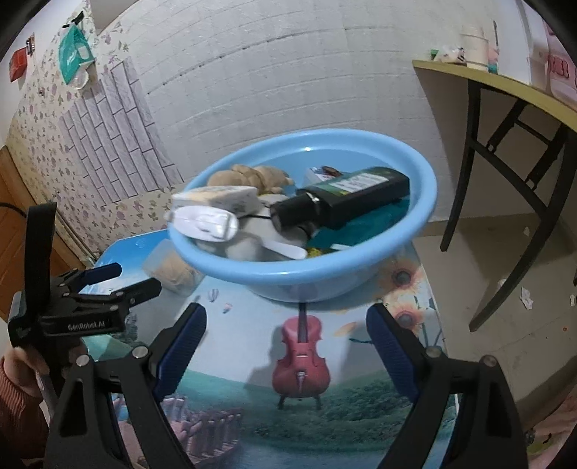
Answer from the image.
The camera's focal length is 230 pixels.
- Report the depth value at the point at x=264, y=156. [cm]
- The point at x=264, y=156 sits about 30.3 centimetres away.
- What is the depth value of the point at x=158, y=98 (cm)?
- It's about 59.0 centimetres away.
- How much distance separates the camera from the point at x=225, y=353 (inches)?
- Roughly 7.0 inches.
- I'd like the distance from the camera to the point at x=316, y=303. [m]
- Roughly 0.202 metres.
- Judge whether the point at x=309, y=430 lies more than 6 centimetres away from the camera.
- Yes.
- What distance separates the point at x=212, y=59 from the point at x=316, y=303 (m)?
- 0.726 metres or so.
